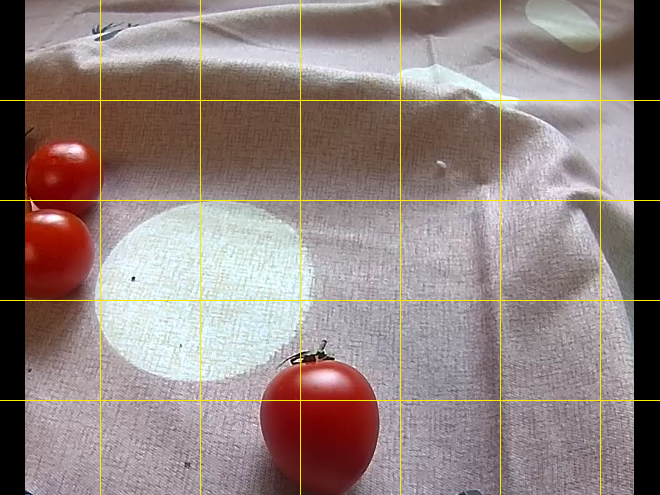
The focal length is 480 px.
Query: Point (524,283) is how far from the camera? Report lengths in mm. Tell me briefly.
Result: About 132 mm from the camera.
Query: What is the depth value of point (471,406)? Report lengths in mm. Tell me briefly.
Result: I'd estimate 118 mm.
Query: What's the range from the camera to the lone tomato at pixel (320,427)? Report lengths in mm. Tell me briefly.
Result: Around 94 mm.
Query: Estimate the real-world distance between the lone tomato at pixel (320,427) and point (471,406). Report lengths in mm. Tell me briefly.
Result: Around 47 mm.
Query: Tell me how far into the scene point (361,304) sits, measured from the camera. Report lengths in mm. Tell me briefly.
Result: Estimated at 141 mm.
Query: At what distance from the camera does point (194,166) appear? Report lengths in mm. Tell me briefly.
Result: 171 mm.
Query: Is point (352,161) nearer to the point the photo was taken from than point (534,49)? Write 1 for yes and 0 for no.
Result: 1
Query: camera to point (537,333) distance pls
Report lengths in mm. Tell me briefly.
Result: Around 123 mm.
